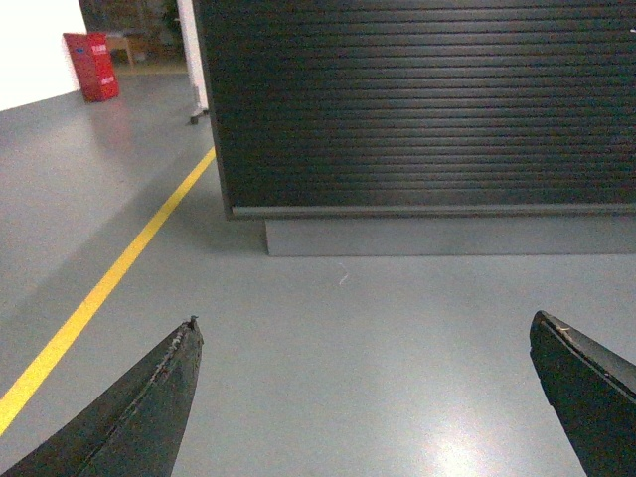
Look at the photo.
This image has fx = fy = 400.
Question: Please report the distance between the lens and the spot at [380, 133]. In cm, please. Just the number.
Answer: 92.7

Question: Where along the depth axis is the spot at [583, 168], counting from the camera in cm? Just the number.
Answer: 102.4

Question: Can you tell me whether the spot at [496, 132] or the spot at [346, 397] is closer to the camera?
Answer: spot at [346, 397]

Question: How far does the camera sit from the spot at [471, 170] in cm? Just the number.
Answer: 96.1

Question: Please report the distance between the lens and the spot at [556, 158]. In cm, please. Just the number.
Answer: 100.6

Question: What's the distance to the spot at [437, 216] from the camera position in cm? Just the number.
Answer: 108.5

